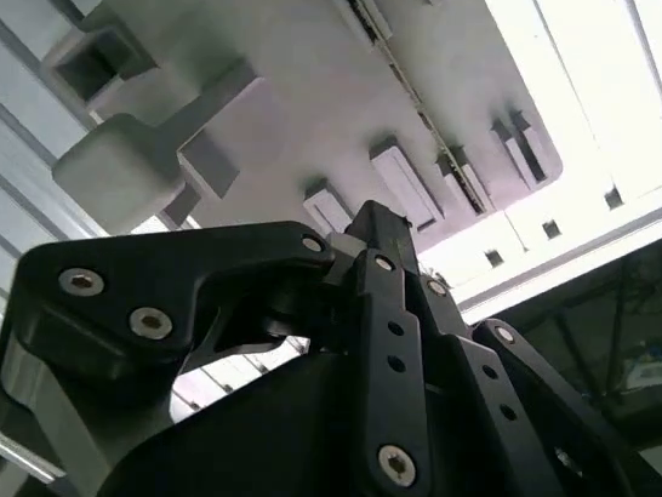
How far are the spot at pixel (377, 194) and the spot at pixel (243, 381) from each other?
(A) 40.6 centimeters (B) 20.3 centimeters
B
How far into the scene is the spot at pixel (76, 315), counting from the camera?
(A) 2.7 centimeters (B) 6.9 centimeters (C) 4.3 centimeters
B
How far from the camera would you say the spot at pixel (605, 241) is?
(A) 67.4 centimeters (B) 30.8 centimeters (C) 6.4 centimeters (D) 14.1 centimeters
B
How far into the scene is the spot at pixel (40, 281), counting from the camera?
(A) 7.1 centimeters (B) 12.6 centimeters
A
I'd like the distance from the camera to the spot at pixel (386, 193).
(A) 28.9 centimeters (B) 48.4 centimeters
A
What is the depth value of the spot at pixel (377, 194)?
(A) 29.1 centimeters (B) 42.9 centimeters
A
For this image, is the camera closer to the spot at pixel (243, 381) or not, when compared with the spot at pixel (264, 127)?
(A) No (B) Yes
A
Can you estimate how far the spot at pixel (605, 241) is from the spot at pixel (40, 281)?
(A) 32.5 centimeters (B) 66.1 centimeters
A
